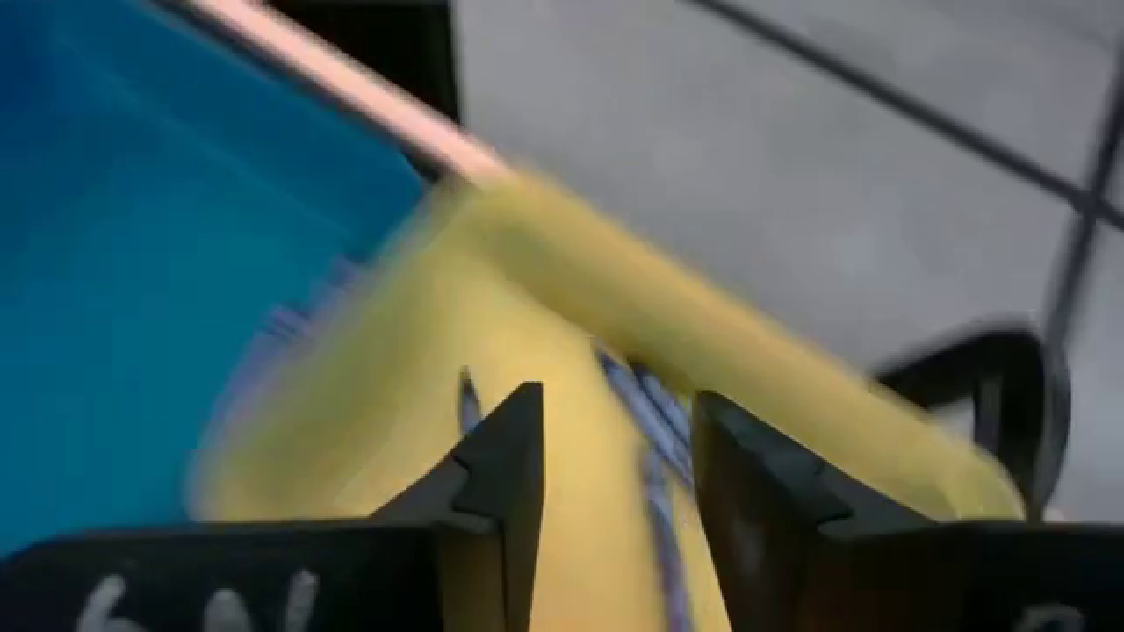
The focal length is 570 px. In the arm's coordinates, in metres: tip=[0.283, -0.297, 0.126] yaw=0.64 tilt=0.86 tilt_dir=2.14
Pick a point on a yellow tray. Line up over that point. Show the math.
Yellow tray: pixel (527, 316)
Where the gripper would land: (575, 509)
Offset right in the picture ~ -0.018 m
Offset up in the picture ~ 0.071 m
Picture right, in the arm's axes = (cos(yaw), sin(yaw)) = (cos(0.64), sin(0.64)) = (0.802, 0.597)
Picture up, in the arm's axes = (-sin(yaw), cos(yaw)) = (-0.597, 0.802)
Move = offset right * picture right + offset up * picture up = -0.018 * (0.802, 0.597) + 0.071 * (-0.597, 0.802) = (-0.057, 0.046) m
New position = tip + move = (0.283, -0.297) + (-0.057, 0.046) = (0.226, -0.251) m
Length of the move = sqrt((-0.057)**2 + 0.046**2) = 0.073 m
Lined up before moving (within 0.02 m)? 0.073 >= 0.02, so no
